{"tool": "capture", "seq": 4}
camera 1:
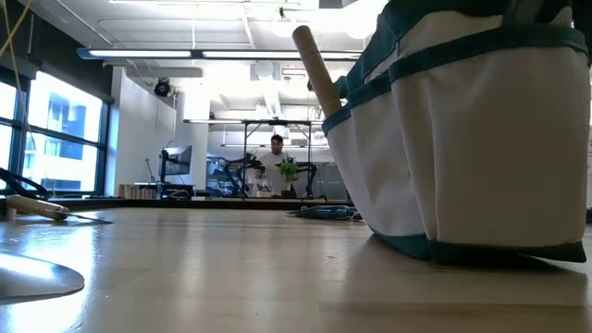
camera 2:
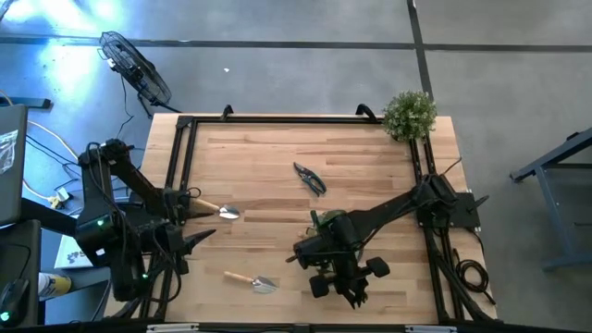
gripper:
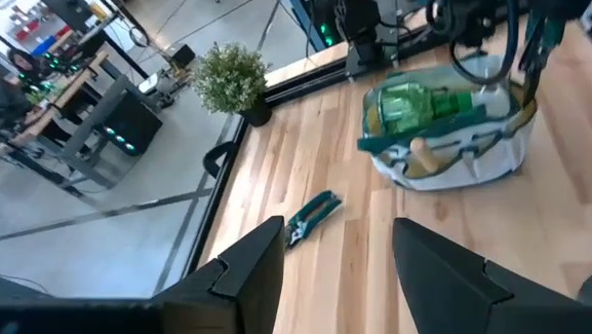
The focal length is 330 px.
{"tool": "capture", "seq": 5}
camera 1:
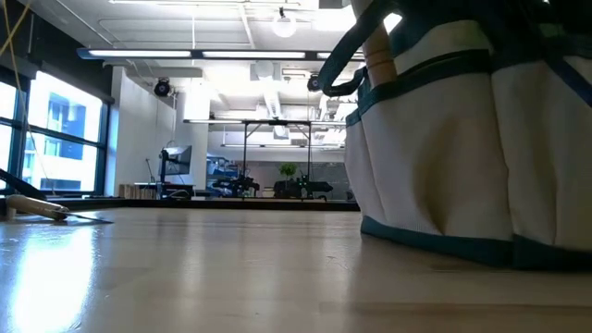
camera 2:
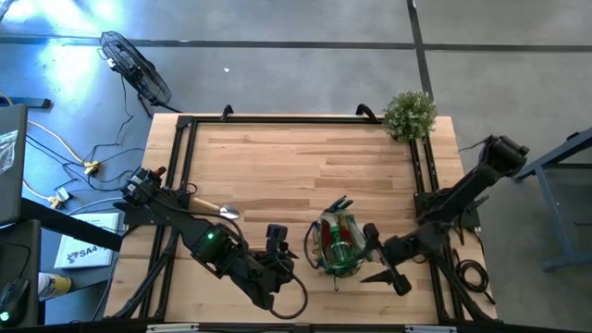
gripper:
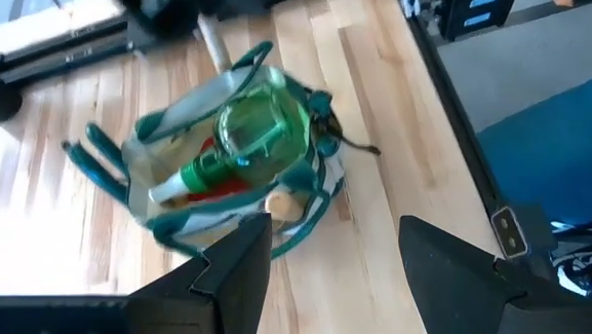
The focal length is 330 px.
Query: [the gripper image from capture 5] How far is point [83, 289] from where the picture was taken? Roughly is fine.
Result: 415 millimetres.
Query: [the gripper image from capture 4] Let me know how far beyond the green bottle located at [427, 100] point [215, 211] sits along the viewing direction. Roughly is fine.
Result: 328 millimetres.
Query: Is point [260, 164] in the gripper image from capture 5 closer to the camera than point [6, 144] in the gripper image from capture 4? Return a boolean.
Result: True
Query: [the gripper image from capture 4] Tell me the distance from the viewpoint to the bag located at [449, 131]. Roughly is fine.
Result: 386 millimetres.
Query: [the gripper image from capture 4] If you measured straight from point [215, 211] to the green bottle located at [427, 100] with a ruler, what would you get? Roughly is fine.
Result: 514 millimetres.
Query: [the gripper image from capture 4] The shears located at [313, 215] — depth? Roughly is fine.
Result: 588 millimetres.
